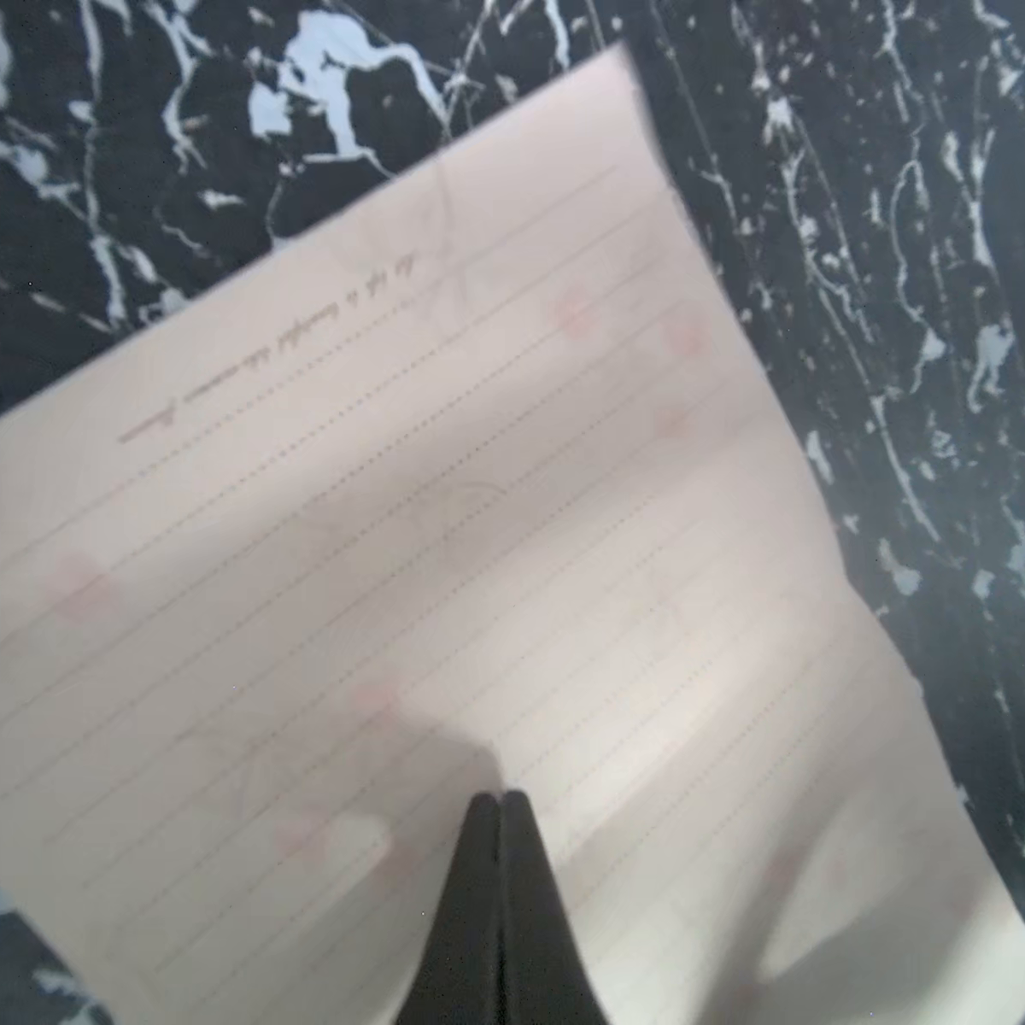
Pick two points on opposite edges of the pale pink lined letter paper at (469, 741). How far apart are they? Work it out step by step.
Actual size: about 14.5 cm
Opposite edges: (81, 976), (829, 525)
Size in pixels = sqrt((829 - 81)^2 + (976 - 525)^2) = 873 px
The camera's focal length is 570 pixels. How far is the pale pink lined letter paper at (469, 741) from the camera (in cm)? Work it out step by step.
Depth = focal length * actual size / size in pixels = 570 * 14.5 / 873 = 9.5 cm
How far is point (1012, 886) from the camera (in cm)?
13.2
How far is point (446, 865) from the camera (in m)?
0.10
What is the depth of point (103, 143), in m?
0.08
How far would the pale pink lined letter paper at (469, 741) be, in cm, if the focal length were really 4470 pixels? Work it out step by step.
Depth = focal length * actual size / size in pixels = 4470 * 14.5 / 873 = 74.2 cm
